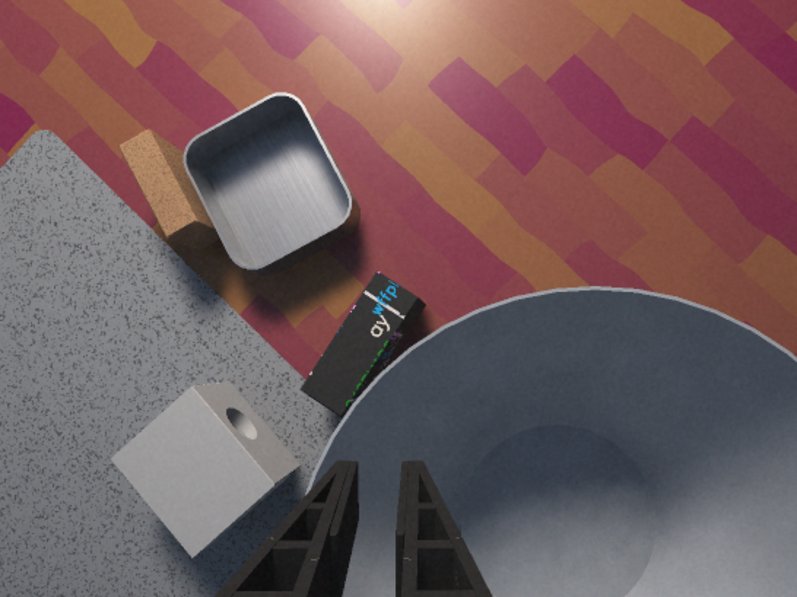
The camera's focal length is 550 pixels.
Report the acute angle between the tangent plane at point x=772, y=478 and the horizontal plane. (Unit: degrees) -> 54
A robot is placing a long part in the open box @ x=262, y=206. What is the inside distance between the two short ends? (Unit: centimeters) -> 7.4
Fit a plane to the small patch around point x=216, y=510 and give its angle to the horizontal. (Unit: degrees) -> 0
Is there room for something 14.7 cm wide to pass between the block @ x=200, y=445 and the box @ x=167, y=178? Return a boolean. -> False
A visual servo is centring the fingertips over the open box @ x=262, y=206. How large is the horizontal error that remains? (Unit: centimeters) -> 14.4
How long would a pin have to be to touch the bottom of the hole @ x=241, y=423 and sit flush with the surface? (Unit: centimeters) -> 0.6
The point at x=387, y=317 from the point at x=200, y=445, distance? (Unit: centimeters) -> 10.7
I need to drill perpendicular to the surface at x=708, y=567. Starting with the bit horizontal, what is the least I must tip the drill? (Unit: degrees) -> 37
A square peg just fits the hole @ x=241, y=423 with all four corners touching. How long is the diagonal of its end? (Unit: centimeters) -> 2.1
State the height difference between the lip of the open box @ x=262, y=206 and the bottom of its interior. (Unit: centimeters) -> 2.2
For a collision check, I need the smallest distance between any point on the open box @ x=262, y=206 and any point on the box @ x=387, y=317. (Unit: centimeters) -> 3.4
